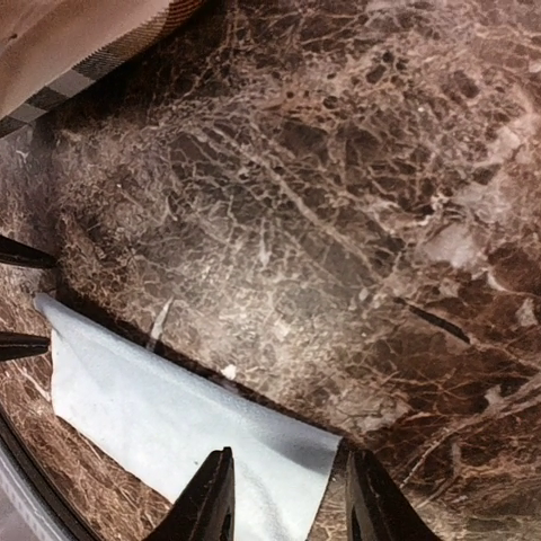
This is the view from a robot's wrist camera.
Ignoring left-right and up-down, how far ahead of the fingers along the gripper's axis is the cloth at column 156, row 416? Approx. 1.4 inches.
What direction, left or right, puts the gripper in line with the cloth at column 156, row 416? Left.
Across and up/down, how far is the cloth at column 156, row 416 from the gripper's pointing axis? Left 2.0 inches; down 0.8 inches.
